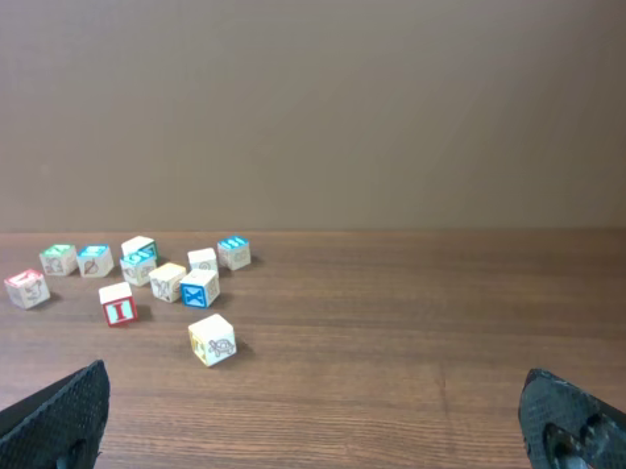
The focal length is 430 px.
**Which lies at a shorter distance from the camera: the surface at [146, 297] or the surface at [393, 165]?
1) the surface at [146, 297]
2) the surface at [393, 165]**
1)

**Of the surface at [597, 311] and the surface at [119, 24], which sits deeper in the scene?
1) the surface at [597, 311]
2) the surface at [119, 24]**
2)

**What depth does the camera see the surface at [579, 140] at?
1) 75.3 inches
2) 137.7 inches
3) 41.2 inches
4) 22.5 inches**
4)

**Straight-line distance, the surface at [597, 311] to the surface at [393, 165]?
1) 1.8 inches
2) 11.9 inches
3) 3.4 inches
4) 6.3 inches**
2)

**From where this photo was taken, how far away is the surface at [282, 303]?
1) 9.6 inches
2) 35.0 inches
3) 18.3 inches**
3)

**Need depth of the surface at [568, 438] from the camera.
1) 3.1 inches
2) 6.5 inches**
1)

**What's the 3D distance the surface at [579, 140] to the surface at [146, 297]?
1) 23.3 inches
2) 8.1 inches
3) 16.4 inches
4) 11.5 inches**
1)

